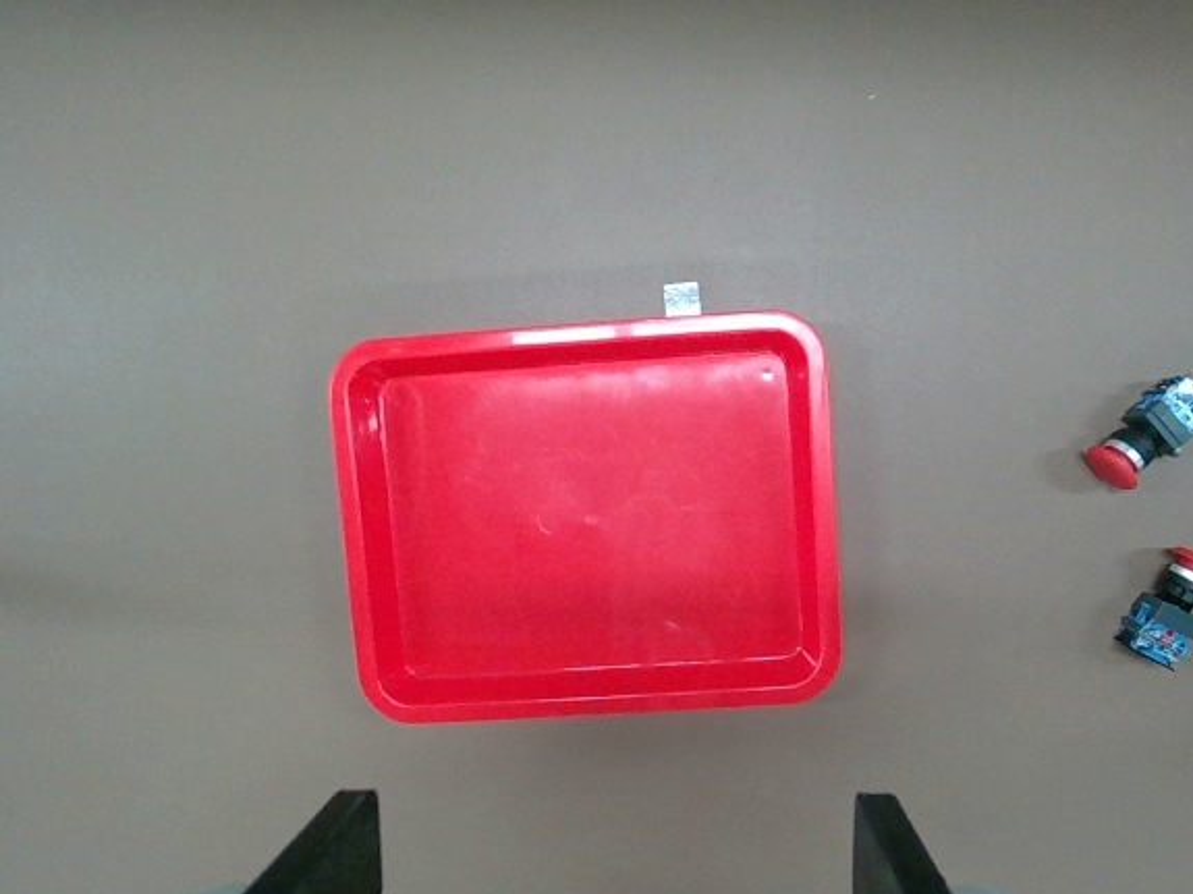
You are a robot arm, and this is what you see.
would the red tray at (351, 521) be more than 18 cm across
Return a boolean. true
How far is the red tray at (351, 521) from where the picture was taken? 0.544 m
